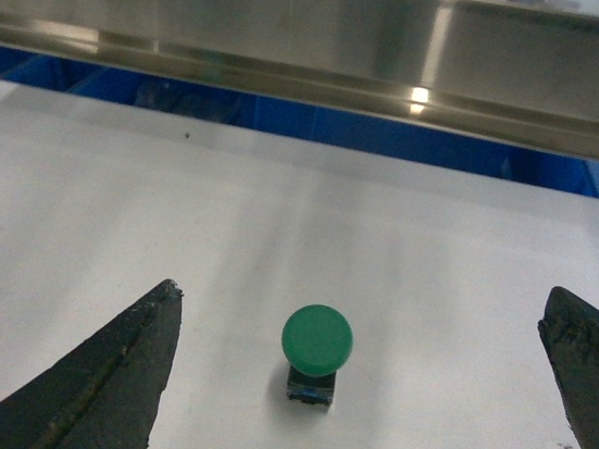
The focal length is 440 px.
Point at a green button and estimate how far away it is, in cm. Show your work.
Pixel: (316, 335)
Edges: (316, 304), (316, 376)
Size in pixels = 376 - 304 = 72 px
True size ≈ 3.7 cm
Distance from the camera = focal length * true size / size in pixels = 440 * 3.7 / 72 = 22.6 cm
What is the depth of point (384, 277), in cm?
34.3
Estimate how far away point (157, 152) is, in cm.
41.2
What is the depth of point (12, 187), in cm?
37.5
